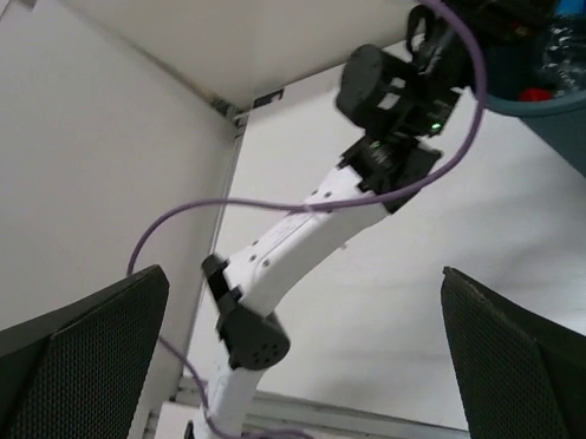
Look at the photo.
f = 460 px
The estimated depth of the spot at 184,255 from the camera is 1.12m.
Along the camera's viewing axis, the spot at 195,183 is 1.17m out.
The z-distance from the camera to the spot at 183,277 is 1.11m.
